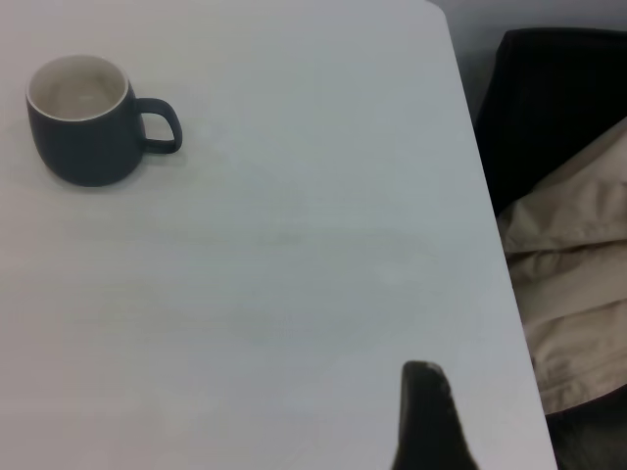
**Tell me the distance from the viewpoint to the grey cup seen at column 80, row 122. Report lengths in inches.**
19.0 in.

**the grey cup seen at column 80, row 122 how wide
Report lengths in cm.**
9.8 cm.

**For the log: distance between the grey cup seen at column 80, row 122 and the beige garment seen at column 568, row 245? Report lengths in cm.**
50.9 cm.

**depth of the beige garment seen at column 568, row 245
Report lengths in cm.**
65.8 cm.

